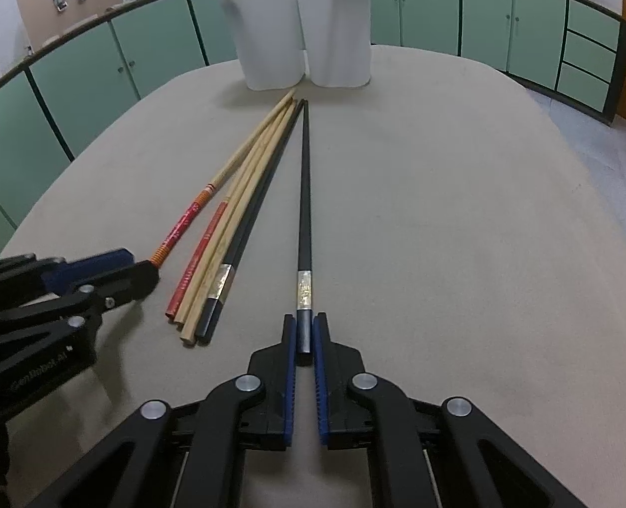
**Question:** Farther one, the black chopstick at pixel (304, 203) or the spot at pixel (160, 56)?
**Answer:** the spot at pixel (160, 56)

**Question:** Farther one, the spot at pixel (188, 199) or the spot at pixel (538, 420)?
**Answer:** the spot at pixel (188, 199)

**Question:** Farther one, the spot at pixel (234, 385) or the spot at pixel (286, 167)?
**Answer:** the spot at pixel (286, 167)

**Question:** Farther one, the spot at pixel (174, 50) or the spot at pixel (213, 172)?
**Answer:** the spot at pixel (174, 50)

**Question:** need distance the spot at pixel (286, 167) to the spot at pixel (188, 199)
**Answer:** 70 mm

